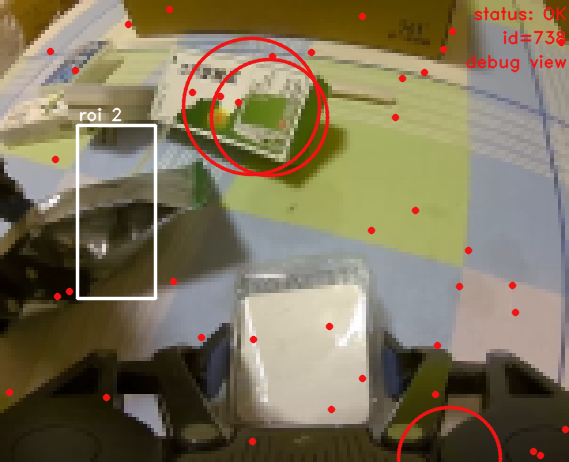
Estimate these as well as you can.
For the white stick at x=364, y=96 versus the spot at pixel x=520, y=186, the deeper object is the white stick at x=364, y=96.
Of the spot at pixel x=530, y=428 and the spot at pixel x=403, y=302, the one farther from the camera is the spot at pixel x=403, y=302.
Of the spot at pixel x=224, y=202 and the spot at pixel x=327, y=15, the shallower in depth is the spot at pixel x=224, y=202.
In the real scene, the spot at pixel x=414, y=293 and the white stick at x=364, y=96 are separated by 15.0 cm, point to point.
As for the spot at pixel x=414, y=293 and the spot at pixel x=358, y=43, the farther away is the spot at pixel x=358, y=43.
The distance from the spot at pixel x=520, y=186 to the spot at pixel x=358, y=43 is 18.4 cm.
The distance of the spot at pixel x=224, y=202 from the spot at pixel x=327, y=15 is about 19.2 cm.
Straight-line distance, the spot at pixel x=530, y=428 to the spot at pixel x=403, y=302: 12.3 cm.
